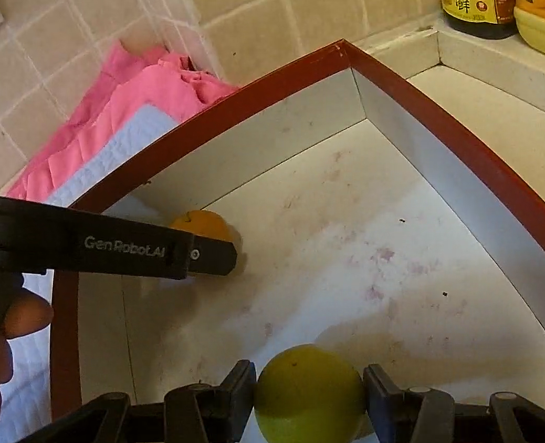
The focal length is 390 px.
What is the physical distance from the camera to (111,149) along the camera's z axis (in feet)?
1.32

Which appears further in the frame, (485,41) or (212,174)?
(485,41)

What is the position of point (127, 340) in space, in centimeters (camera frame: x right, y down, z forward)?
(-9.5, 7.4, 23.5)

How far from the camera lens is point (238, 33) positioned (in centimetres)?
30.0

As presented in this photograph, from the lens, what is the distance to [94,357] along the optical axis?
0.643 feet

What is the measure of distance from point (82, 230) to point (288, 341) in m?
0.12

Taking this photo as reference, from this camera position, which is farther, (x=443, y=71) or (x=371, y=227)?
(x=443, y=71)

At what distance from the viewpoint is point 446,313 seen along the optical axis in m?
0.17

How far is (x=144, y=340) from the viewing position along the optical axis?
0.23 m

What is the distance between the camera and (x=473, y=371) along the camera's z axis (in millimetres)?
148

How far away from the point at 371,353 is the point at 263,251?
94 mm

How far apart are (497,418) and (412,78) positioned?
0.39 metres

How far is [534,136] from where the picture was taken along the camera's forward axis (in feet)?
0.94

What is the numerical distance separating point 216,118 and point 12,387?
265 millimetres

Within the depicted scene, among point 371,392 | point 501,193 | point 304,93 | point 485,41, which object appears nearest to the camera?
point 371,392

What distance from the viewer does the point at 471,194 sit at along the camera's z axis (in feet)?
0.54

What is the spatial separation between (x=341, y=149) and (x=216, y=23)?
0.477 feet

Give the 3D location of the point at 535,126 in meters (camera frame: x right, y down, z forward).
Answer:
(0.232, -0.094, 0.291)

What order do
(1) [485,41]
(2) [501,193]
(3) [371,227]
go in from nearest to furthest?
(2) [501,193]
(3) [371,227]
(1) [485,41]

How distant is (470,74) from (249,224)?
0.29 m

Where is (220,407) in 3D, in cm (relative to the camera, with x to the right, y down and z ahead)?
(-1.5, 4.8, 9.4)

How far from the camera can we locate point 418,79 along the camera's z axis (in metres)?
0.38

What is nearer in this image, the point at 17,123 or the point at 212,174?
the point at 212,174
